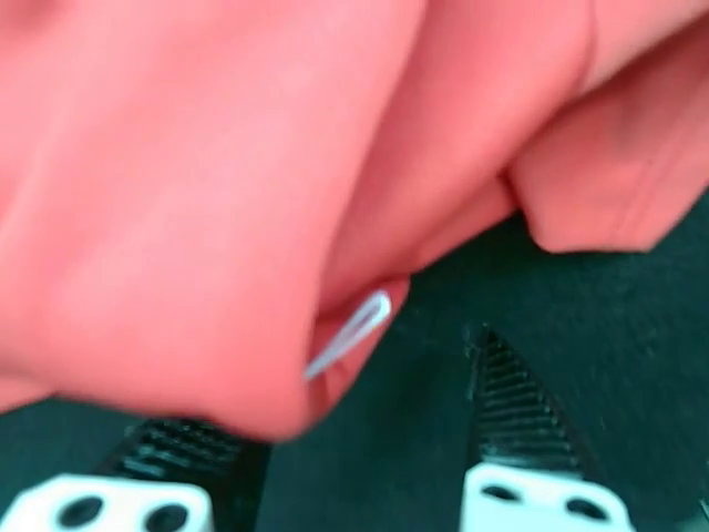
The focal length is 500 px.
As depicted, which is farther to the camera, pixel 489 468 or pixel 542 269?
pixel 542 269

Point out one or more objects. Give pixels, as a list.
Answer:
- small white label (349, 334)

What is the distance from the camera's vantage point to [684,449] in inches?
6.09

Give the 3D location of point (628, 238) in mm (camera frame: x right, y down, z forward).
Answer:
(71, -5, 126)

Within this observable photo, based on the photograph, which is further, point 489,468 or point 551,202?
point 551,202

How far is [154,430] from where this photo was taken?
0.088 meters

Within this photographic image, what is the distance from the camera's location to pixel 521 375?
0.347 feet

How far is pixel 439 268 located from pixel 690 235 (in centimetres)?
6.3

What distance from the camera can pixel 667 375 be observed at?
144mm

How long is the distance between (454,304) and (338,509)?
80 millimetres

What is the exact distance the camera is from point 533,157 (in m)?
0.117

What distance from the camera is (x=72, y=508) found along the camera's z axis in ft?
0.229

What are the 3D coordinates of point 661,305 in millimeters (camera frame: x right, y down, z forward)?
(85, 12, 135)

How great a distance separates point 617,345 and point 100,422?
0.152 meters

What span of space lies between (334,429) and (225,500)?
2.97 inches

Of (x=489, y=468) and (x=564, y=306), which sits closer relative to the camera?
(x=489, y=468)

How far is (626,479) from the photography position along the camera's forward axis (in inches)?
6.26

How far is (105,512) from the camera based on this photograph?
0.225 feet
